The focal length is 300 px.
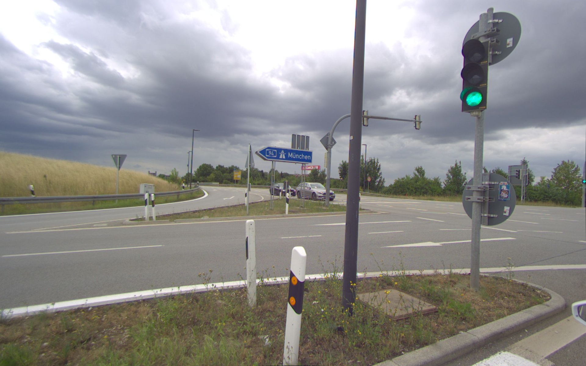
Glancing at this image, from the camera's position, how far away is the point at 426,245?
24.8 feet

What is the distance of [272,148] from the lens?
17159 millimetres

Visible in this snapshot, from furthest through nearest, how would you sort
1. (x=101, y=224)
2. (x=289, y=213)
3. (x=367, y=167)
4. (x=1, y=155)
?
(x=367, y=167)
(x=1, y=155)
(x=289, y=213)
(x=101, y=224)

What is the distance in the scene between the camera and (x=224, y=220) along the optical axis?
11520mm

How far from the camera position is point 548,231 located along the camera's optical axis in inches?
392

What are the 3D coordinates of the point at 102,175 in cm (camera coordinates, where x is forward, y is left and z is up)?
(2554, 1636, 80)

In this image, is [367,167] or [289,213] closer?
[289,213]

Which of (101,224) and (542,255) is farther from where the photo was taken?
(101,224)

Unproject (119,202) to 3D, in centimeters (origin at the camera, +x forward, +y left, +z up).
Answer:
(1871, 1094, -104)

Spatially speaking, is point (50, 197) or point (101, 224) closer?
point (101, 224)

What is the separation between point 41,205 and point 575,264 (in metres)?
22.9

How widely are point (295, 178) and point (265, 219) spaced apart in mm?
57435

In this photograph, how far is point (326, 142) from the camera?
18.9 m

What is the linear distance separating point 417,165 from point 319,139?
29625 mm

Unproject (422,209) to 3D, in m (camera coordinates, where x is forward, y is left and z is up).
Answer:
(17.03, -7.22, -1.33)

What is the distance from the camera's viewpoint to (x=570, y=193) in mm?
35000

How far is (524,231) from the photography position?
9.88 m

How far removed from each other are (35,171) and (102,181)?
4232mm

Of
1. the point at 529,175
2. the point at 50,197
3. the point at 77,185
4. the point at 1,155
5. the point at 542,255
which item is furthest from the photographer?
the point at 529,175

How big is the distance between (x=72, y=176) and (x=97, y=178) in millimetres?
1660

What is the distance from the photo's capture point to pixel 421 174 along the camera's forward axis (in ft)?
144

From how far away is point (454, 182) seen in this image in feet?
138

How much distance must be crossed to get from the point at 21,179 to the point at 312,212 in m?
19.8
